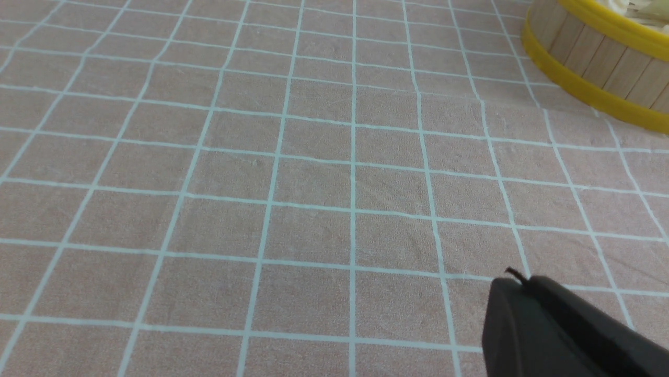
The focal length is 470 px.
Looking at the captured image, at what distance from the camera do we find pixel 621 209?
11.89 inches

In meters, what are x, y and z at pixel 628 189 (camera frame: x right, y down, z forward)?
(0.194, -0.003, 0.316)

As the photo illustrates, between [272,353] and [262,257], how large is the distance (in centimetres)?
5.2

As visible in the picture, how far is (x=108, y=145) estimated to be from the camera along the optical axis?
289 millimetres

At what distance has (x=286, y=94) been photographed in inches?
13.55

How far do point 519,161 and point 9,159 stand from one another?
317 mm

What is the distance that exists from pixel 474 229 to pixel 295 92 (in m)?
0.162

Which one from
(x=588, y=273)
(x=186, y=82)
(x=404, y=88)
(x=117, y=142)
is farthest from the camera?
(x=404, y=88)

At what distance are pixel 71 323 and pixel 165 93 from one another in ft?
0.570

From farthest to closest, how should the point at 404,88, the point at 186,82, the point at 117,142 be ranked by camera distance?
the point at 404,88 → the point at 186,82 → the point at 117,142

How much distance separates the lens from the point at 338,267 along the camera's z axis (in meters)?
0.248

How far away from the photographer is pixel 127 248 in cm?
24.1

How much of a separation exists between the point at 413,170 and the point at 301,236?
0.300 ft

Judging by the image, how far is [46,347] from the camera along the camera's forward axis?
0.666ft

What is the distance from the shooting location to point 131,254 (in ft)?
0.784

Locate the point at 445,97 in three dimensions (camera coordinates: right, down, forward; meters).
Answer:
(0.081, -0.073, 0.357)

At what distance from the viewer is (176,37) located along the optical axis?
0.380 meters

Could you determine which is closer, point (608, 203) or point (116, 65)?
point (608, 203)

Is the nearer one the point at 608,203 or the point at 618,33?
the point at 608,203

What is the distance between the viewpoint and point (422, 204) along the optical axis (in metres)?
0.285

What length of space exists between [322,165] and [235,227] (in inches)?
2.81

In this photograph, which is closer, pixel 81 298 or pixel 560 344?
pixel 560 344

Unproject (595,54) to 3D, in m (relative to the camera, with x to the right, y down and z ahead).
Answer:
(0.197, -0.107, 0.362)
